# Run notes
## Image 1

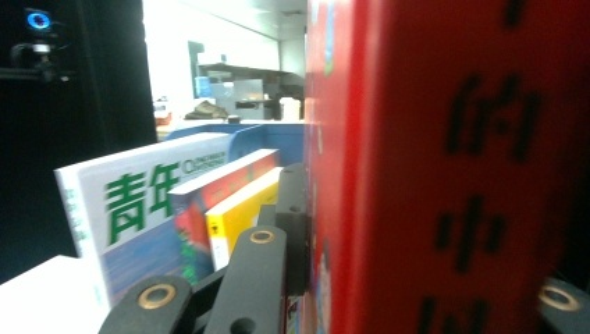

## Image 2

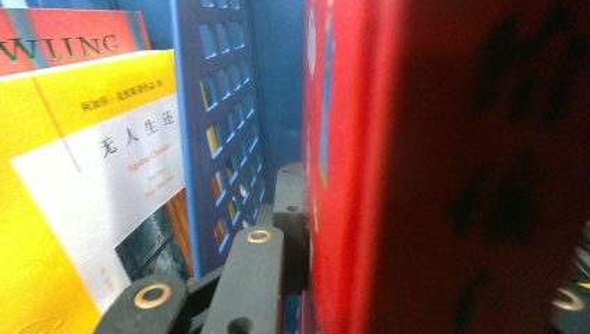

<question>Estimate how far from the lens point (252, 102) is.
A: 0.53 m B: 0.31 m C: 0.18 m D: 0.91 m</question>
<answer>C</answer>
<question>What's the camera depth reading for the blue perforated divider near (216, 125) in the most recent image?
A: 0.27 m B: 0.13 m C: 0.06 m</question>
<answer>B</answer>
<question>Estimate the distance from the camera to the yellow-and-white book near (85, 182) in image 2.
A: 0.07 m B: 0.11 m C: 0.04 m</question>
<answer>B</answer>
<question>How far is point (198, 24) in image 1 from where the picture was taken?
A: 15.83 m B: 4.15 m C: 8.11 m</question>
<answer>B</answer>
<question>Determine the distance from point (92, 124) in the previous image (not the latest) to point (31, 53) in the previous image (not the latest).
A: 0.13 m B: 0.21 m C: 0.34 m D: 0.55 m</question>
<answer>C</answer>
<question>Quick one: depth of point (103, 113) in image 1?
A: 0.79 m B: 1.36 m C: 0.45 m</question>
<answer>B</answer>
